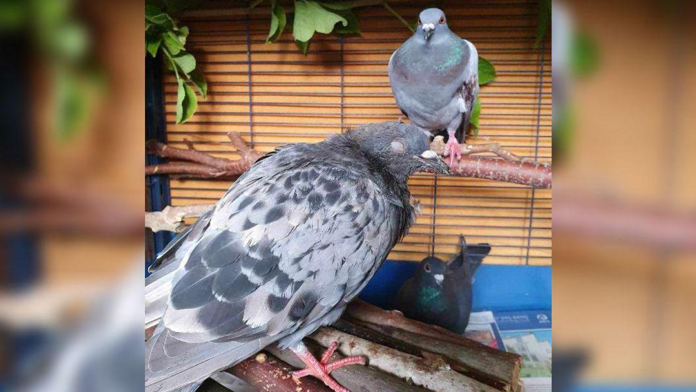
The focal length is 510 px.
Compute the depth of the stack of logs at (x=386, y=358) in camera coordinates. ~20.2 inches
